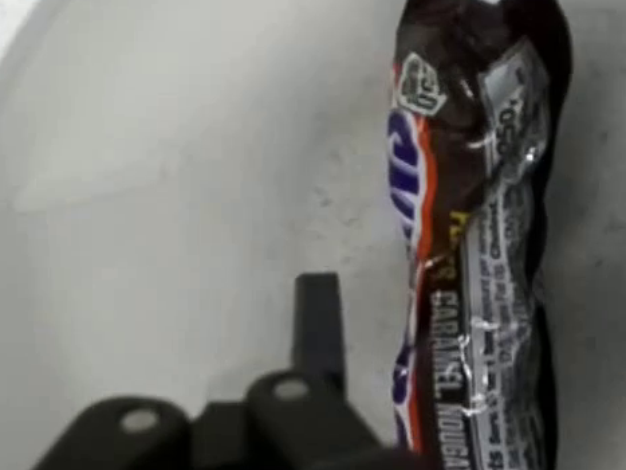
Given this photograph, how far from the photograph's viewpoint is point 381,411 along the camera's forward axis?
221 millimetres

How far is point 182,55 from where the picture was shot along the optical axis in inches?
7.51

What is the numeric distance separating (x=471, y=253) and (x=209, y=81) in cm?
6.1

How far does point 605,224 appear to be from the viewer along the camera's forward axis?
206 mm

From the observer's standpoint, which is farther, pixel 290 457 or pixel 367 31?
pixel 367 31

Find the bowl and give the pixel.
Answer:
(118, 86)

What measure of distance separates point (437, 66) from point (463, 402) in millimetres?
63

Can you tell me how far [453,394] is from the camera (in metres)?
0.184

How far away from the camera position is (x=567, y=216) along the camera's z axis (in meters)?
0.206

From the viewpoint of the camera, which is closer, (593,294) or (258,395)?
(258,395)

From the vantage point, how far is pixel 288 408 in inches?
4.80

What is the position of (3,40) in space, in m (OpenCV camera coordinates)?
(-0.064, -0.040, 0.203)

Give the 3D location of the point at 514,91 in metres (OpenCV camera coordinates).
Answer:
(0.035, -0.025, 0.171)

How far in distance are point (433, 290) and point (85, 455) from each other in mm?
85

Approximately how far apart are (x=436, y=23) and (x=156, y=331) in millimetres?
85

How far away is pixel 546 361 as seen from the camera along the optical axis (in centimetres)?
20.3

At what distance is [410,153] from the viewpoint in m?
0.176
